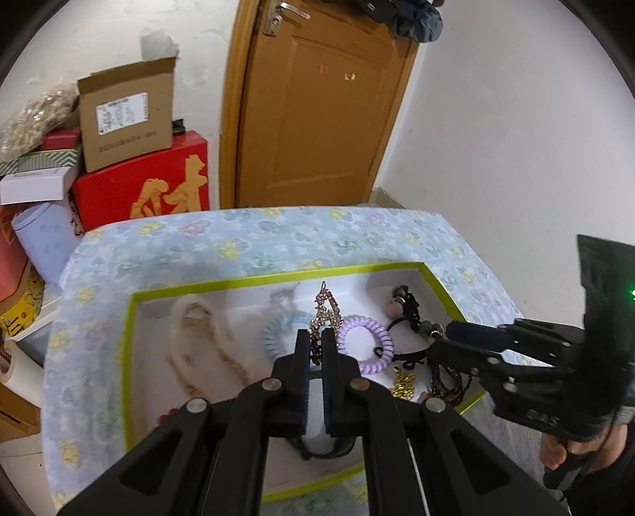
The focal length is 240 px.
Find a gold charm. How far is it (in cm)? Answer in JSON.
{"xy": [404, 383], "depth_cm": 17.6}
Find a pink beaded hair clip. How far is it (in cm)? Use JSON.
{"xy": [326, 314], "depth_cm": 15.3}
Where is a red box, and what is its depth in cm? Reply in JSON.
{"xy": [142, 182], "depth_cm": 48.7}
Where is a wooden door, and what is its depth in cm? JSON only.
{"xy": [318, 111], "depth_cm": 81.2}
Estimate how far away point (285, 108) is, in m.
0.725
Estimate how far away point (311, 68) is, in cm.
64.7
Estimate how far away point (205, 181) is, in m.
0.630
